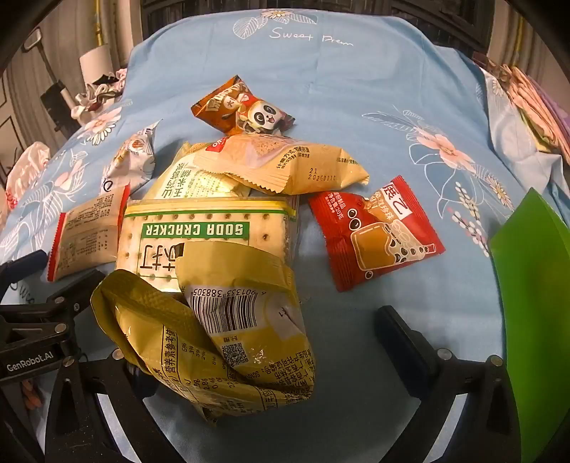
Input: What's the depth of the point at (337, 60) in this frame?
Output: 0.321 meters
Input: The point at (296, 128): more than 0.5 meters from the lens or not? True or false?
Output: False
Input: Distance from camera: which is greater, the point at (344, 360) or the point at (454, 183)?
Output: The point at (454, 183)
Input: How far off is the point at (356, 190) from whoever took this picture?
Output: 0.159 meters
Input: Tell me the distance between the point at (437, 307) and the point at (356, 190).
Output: 0.103 meters
